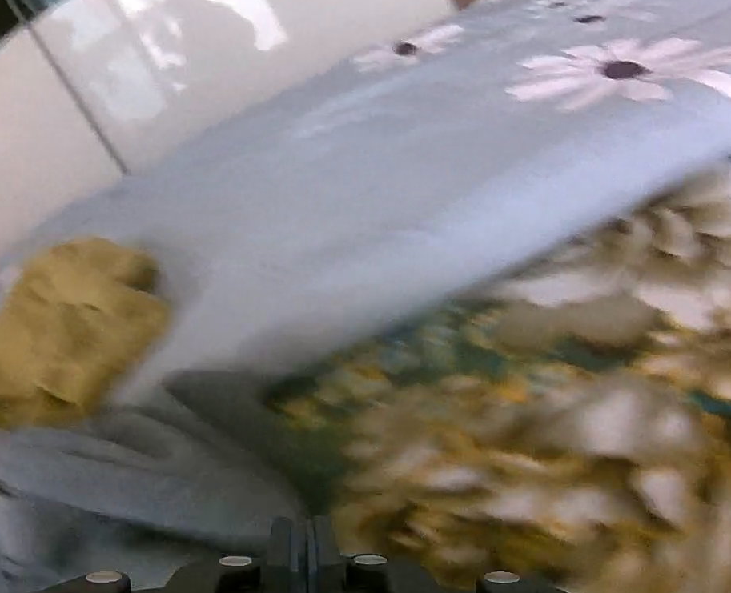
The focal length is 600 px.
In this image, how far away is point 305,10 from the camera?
1481 millimetres

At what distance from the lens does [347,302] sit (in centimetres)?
38.4

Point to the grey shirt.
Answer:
[114,458]

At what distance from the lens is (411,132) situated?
0.560 metres

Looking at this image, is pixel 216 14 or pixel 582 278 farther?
pixel 216 14

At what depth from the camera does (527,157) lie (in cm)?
41.0

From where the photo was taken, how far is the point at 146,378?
39.1cm

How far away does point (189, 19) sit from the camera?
4.693 feet

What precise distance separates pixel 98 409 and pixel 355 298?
195 millimetres

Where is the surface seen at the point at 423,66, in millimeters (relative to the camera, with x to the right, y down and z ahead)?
(85, -322, 791)

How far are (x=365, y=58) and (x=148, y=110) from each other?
685 mm

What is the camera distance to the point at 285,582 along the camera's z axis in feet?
0.287

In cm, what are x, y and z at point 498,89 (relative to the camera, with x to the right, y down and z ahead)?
(13.2, -20.6, 55.8)

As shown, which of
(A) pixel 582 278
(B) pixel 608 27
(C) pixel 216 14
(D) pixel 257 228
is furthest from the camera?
(C) pixel 216 14

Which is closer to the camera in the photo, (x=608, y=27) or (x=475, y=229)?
(x=475, y=229)

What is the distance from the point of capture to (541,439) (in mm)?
267

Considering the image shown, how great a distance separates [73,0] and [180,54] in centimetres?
34.4

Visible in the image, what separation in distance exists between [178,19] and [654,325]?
149.9cm
